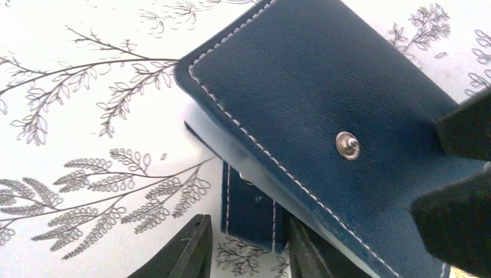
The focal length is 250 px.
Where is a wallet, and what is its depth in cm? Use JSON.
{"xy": [316, 112], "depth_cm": 7.6}
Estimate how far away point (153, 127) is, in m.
0.102
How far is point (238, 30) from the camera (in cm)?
7.3
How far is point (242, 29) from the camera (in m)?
0.074
